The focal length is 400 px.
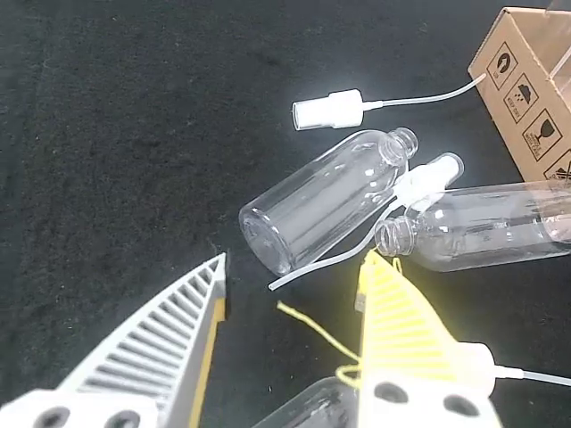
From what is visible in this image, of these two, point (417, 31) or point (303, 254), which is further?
point (417, 31)

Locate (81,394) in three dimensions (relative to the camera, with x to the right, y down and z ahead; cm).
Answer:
(-3.5, 3.4, 7.4)

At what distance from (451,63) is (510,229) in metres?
0.175

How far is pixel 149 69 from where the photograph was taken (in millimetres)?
279

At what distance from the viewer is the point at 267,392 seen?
0.585ft

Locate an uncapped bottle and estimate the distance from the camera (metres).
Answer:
(326,201), 0.194 metres

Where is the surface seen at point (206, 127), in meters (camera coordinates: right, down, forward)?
(-0.043, -0.051, 0.256)

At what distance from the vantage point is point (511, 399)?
0.185 metres

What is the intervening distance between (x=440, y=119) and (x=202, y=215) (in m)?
0.179

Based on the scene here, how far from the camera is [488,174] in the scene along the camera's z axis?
261mm

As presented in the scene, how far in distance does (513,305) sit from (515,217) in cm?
4.8

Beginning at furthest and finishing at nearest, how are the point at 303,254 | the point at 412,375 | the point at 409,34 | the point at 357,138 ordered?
the point at 409,34
the point at 357,138
the point at 303,254
the point at 412,375

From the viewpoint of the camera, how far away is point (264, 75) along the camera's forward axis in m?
0.287

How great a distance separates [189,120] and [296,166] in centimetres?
7.4

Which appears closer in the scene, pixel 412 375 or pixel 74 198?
pixel 412 375

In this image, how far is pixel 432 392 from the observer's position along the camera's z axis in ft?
0.247

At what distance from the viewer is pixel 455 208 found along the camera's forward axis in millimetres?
197

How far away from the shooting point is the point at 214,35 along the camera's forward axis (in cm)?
30.6
